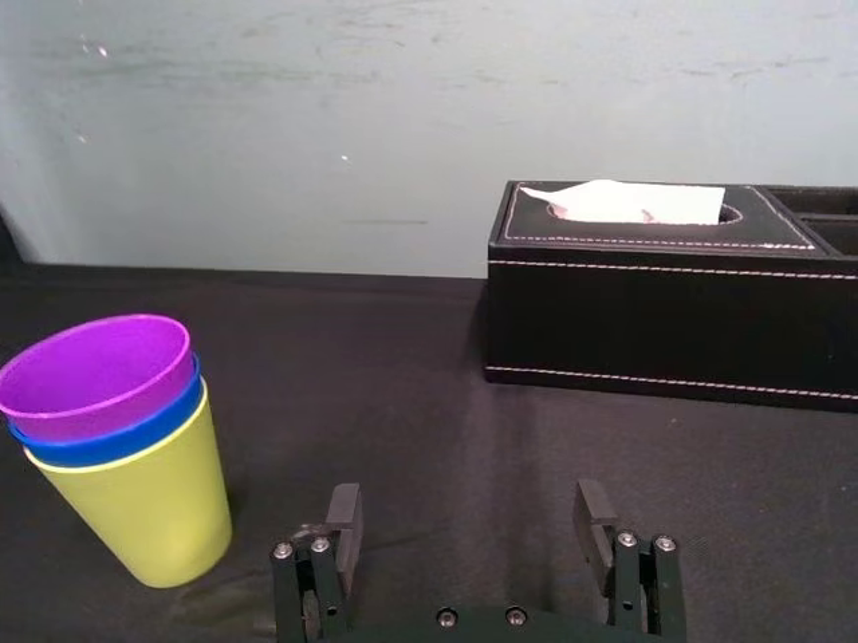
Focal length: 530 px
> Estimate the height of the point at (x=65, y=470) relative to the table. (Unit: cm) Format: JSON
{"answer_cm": 8.3}
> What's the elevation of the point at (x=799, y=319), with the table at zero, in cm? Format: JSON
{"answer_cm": 6.0}
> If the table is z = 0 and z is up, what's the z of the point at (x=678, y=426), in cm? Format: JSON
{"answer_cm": 0.0}
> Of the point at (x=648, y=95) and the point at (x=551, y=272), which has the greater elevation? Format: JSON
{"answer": "point at (x=648, y=95)"}
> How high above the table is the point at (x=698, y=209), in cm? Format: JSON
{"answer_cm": 10.2}
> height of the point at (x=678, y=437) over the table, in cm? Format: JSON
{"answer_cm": 0.0}
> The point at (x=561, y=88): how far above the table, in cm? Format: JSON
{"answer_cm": 12.1}
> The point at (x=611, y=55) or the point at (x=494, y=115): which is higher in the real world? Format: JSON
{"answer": "point at (x=611, y=55)"}
